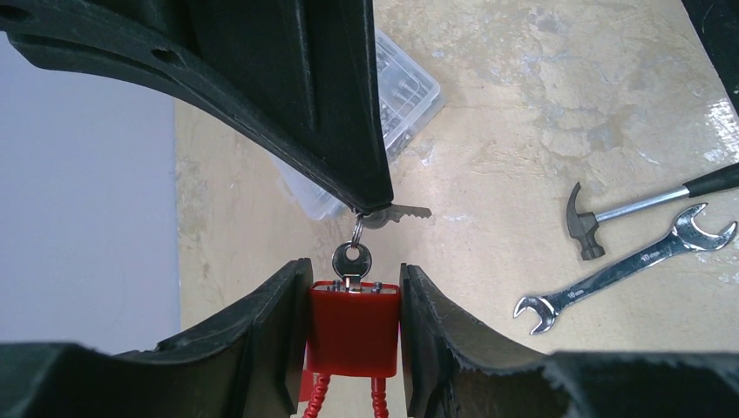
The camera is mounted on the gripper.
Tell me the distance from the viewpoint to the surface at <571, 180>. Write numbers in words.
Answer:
thirty-three centimetres
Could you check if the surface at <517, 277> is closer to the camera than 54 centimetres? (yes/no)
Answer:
yes
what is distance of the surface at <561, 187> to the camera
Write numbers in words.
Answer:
thirty-four centimetres
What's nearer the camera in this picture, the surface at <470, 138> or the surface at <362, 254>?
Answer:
the surface at <362, 254>
